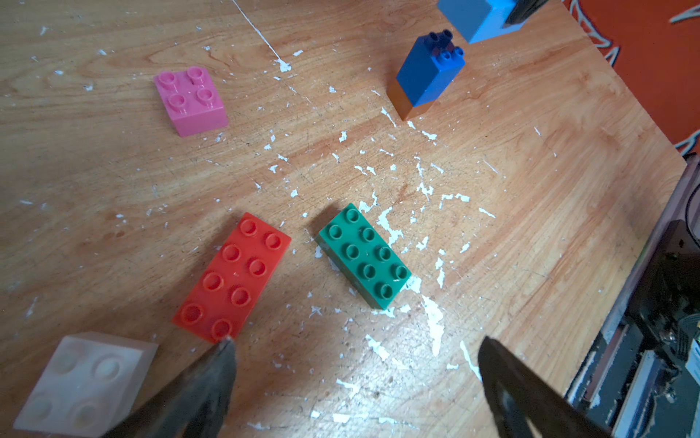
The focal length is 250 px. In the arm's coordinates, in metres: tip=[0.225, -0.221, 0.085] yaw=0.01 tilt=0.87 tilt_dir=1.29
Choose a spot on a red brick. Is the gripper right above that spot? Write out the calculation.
Red brick: at (232, 276)
Where the gripper would land: (318, 334)
Offset right in the picture ≈ -0.054 m
Offset up in the picture ≈ 0.031 m
Picture right, in the arm's axes = (cos(yaw), sin(yaw)) = (cos(0.01), sin(0.01)) = (1.000, 0.010)
Picture up, in the arm's axes = (-sin(yaw), cos(yaw)) = (-0.010, 1.000)
Move = offset right * picture right + offset up * picture up = -0.054 * (1.000, 0.010) + 0.031 * (-0.010, 1.000) = (-0.054, 0.030) m
Target = tip + move = (0.225, -0.221) + (-0.054, 0.030) = (0.171, -0.191) m
Length of the move = sqrt((-0.054)^2 + 0.030^2) = 0.062 m
Lined up (within 0.02 m)? 0.062 >= 0.02, so no
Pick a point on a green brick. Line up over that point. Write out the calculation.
Green brick: at (364, 256)
Where the gripper would land: (318, 334)
Offset right in the picture ≈ 0.025 m
Offset up in the picture ≈ 0.045 m
Picture right, in the arm's axes = (cos(yaw), sin(yaw)) = (cos(0.01), sin(0.01)) = (1.000, 0.010)
Picture up, in the arm's axes = (-sin(yaw), cos(yaw)) = (-0.010, 1.000)
Move = offset right * picture right + offset up * picture up = 0.025 * (1.000, 0.010) + 0.045 * (-0.010, 1.000) = (0.025, 0.045) m
Target = tip + move = (0.225, -0.221) + (0.025, 0.045) = (0.250, -0.176) m
Length of the move = sqrt(0.025^2 + 0.045^2) = 0.051 m
Lined up already (within 0.02 m)? 0.051 >= 0.02, so no
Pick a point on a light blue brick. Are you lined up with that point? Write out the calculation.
Light blue brick: at (478, 17)
Where the gripper would land: (318, 334)
Offset right in the picture ≈ 0.062 m
Offset up in the picture ≈ 0.155 m
Picture right, in the arm's axes = (cos(yaw), sin(yaw)) = (cos(0.01), sin(0.01)) = (1.000, 0.010)
Picture up, in the arm's axes = (-sin(yaw), cos(yaw)) = (-0.010, 1.000)
Move = offset right * picture right + offset up * picture up = 0.062 * (1.000, 0.010) + 0.155 * (-0.010, 1.000) = (0.060, 0.156) m
Target = tip + move = (0.225, -0.221) + (0.060, 0.156) = (0.285, -0.065) m
Length of the move = sqrt(0.060^2 + 0.156^2) = 0.167 m
Lined up (within 0.02 m)? 0.167 >= 0.02, so no
